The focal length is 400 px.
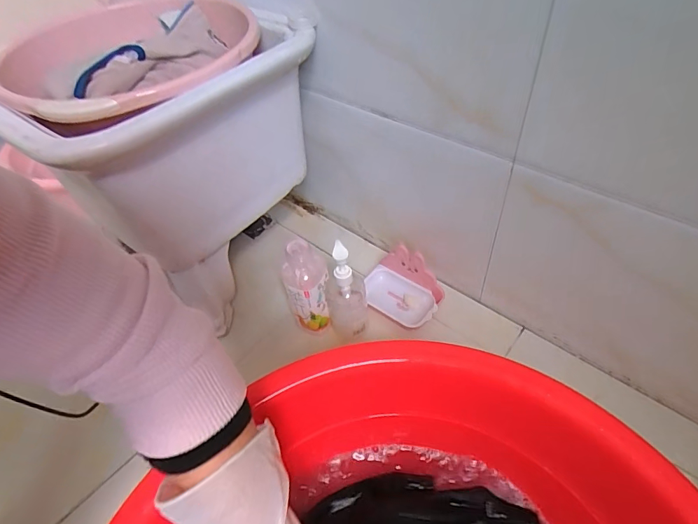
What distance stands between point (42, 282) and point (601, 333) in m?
0.646

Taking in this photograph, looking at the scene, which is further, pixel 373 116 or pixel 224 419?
pixel 373 116

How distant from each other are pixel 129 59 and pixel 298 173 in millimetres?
274

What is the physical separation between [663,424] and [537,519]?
0.250 meters

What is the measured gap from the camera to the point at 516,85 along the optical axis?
0.520 m

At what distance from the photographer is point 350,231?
86.9 centimetres

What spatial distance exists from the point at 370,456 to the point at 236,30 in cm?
65.3

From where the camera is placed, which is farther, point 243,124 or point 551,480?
point 243,124

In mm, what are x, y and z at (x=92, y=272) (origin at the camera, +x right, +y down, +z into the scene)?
(-151, 6, 241)

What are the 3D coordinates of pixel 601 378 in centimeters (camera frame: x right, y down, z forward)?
(38.3, 17.7, 59.7)

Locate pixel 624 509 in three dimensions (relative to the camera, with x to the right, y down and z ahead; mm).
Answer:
(251, 225, 357)

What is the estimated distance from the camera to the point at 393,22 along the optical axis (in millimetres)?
523

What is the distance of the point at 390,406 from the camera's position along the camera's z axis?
0.467 metres

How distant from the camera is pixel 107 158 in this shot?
0.413 meters

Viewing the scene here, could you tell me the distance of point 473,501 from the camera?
45.4 cm

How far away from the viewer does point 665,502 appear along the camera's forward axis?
327 mm

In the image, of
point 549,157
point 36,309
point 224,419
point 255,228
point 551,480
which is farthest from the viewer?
point 255,228

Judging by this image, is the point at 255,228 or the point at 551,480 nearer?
the point at 551,480

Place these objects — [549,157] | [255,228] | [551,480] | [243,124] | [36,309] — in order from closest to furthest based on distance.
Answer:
1. [36,309]
2. [551,480]
3. [243,124]
4. [549,157]
5. [255,228]

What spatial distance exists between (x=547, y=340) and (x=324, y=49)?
1.881 feet

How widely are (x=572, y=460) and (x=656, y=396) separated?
0.892ft

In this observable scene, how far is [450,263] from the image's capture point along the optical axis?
2.322 feet

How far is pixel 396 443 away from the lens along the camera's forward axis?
0.512 metres
